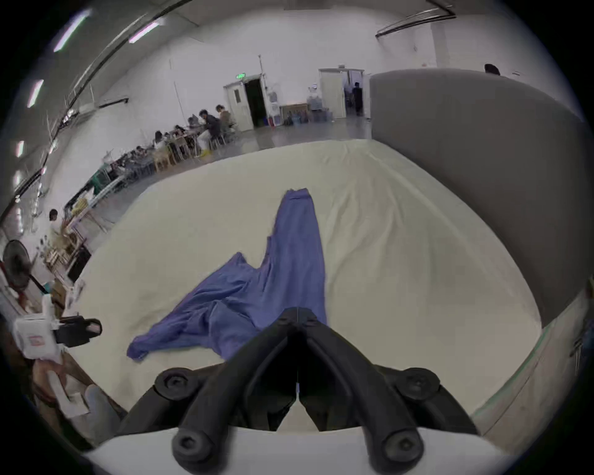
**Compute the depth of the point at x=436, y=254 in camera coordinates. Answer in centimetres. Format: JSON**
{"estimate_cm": 35.1}

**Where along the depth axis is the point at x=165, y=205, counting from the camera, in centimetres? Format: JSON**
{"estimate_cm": 76.5}

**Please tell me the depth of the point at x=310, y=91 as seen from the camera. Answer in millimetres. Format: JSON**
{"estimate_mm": 5130}

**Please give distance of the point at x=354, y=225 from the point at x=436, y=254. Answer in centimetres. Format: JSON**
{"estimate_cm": 23.6}

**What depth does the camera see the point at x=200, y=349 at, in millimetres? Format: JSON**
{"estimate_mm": 270}

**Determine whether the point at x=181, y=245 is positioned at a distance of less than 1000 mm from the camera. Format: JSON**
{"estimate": true}

